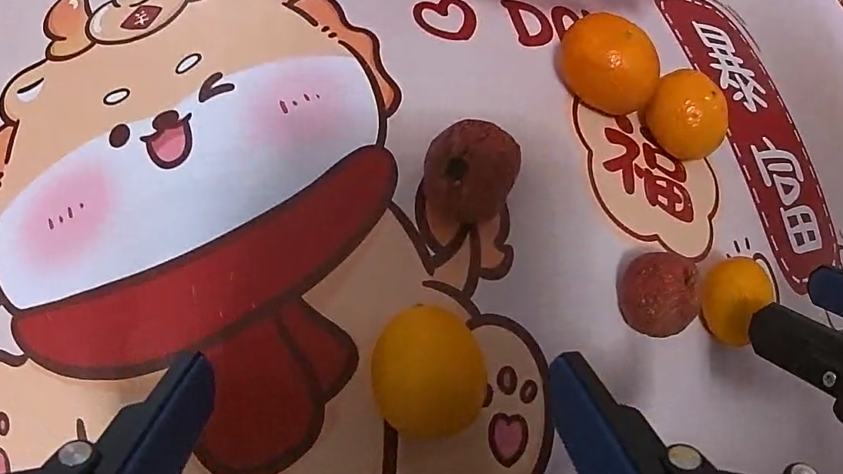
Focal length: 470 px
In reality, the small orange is 3 cm wide.
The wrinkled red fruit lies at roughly 13 cm from the camera.
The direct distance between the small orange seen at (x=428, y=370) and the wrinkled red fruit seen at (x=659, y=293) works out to 8 cm.
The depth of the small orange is 11 cm.
